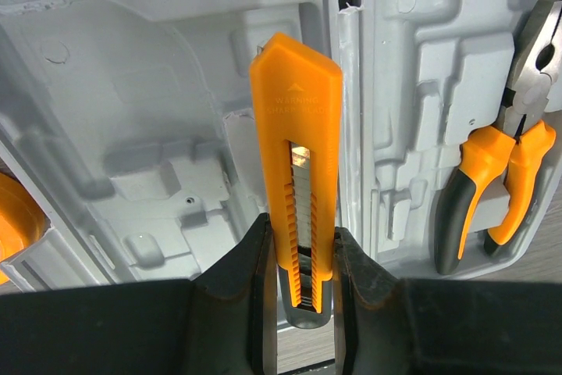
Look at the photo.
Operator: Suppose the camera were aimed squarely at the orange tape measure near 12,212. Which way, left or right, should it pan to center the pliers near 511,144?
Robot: right
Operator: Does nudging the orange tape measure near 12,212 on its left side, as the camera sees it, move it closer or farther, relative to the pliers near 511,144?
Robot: closer
